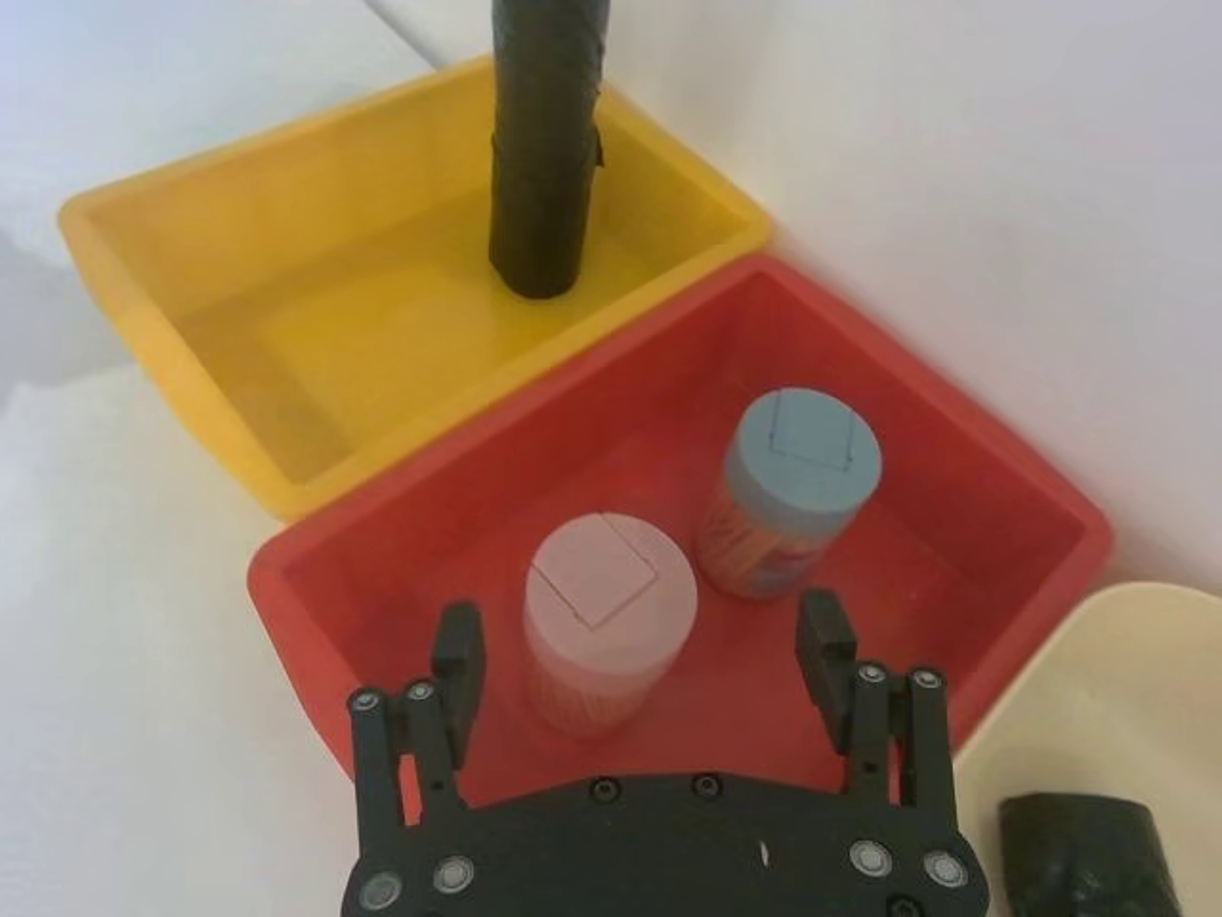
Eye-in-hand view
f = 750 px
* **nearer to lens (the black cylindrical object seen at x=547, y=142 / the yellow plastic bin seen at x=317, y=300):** The black cylindrical object.
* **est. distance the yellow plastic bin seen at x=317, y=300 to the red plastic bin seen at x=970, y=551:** 0.31 metres.
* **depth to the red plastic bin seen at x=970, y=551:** 0.31 metres.
